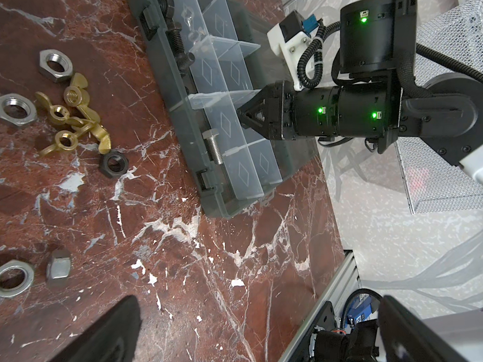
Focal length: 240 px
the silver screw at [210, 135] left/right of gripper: left
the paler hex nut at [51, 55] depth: 22 cm
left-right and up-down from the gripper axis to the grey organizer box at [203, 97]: left 7 cm / up 4 cm
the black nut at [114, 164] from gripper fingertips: 23 cm
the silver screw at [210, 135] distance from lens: 33 cm
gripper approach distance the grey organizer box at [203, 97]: 25 cm
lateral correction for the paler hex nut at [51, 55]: left
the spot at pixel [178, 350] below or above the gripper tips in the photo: below
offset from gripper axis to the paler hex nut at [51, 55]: left 19 cm / up 8 cm
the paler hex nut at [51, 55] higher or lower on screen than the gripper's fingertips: higher
